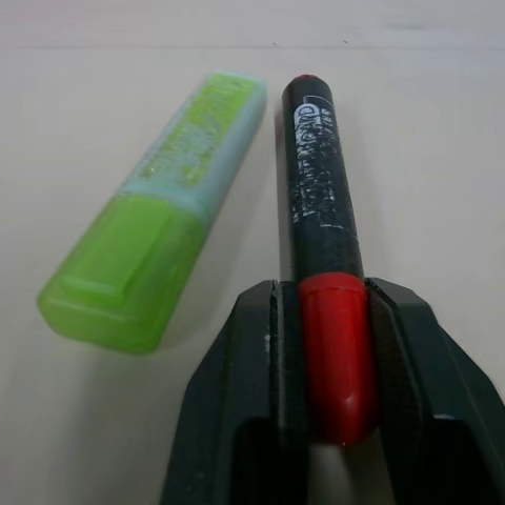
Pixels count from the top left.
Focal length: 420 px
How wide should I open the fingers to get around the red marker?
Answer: ~1.5 cm
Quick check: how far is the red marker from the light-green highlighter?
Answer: ~4.1 cm
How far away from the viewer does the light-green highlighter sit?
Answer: ~9.6 cm
